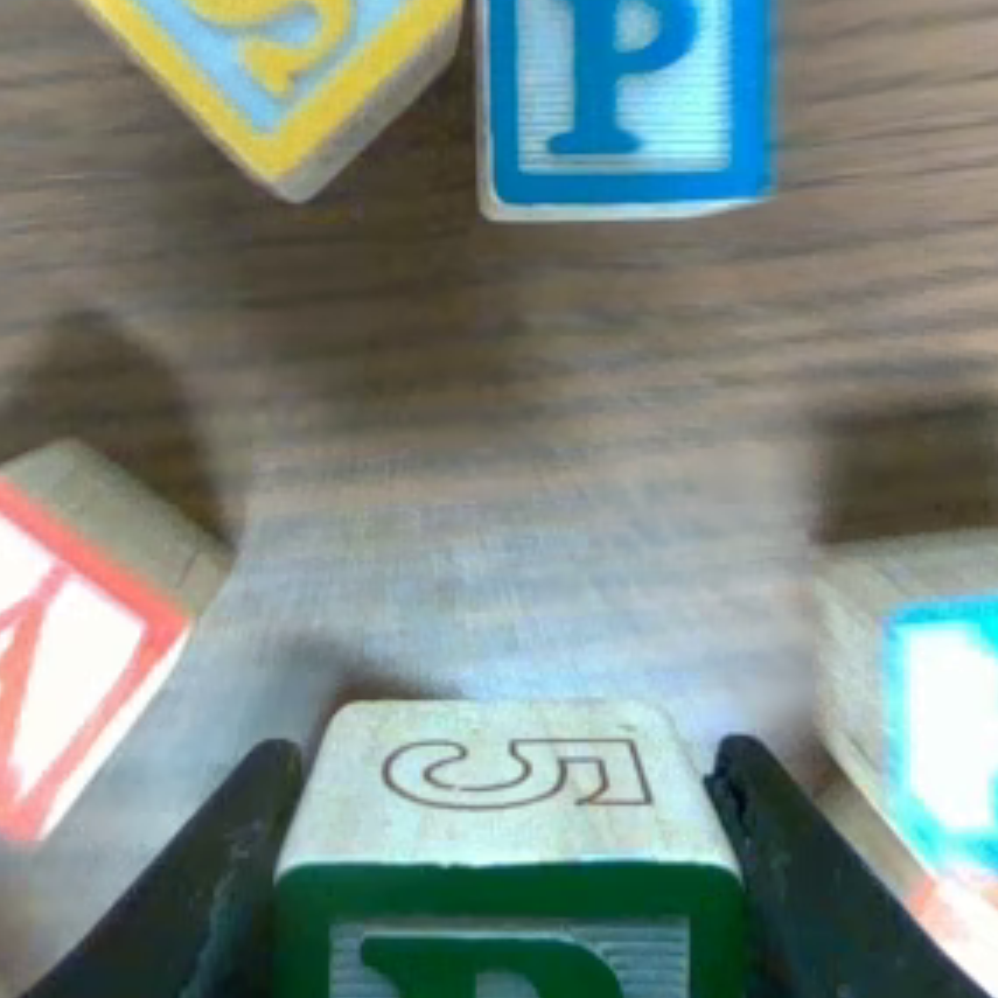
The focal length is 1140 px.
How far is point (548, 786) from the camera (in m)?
0.089
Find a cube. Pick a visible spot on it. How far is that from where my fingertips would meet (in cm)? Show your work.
Where the fingertips would meet: at (473, 811), depth ≈ 9.5 cm
Cube: at (513, 873), depth ≈ 7.8 cm
Ahead = object depth − fingertip depth = 7.8 − 9.5 = -1.7 cm
Right of the fingertips ≈ 0.3 cm
Down from the fingertips ≈ -0.2 cm
Total distance = √(ahead² + right² + down²) = √((-1.7)² + 0.3² + (-0.2)²) = 1.7 cm
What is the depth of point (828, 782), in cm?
16.2
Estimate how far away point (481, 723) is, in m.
0.101
